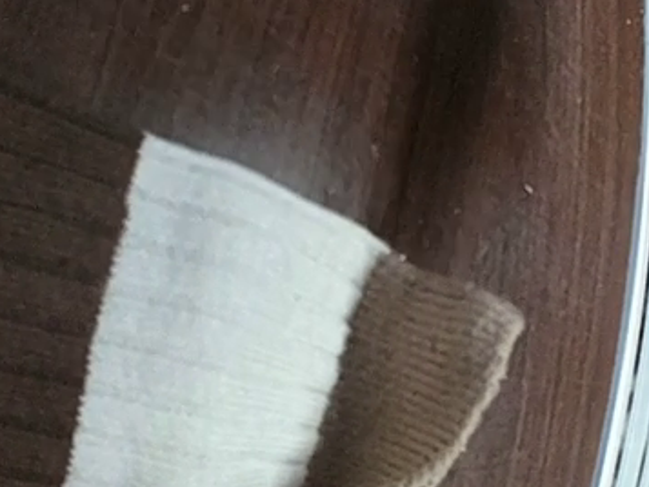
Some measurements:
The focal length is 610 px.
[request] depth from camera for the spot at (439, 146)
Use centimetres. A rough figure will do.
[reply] 12
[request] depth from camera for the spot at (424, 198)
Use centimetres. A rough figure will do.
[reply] 12
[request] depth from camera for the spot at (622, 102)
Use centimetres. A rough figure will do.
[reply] 19
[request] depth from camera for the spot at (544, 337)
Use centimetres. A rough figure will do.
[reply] 15
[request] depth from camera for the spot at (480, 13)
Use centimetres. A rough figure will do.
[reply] 13
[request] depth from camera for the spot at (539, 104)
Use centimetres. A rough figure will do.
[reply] 15
